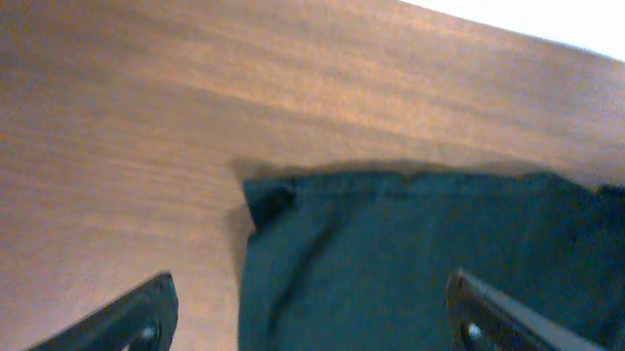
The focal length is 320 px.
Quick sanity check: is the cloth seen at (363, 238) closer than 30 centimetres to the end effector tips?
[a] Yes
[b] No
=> [a] Yes
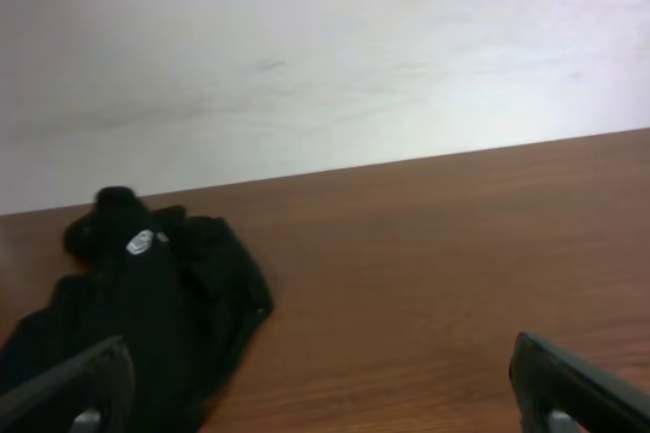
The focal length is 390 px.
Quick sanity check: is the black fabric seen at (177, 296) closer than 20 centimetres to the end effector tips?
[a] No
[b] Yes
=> [a] No
